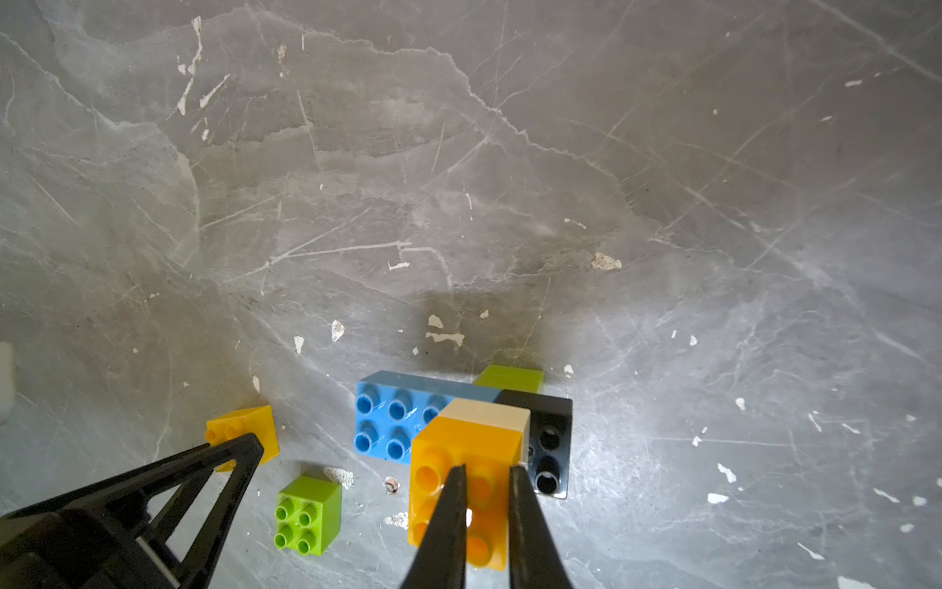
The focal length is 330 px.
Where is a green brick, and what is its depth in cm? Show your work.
Location: (309, 499)
Edges: (275, 514), (340, 516)
Size in the image = sqrt((340 - 275)^2 + (516 - 514)^2) = 65 px
True size ≈ 3.6 cm
Depth = focal length * true size / size in the image = 330 * 3.6 / 65 = 18.3 cm
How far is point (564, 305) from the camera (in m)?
0.17
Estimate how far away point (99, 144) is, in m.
0.21
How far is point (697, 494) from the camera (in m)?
0.17
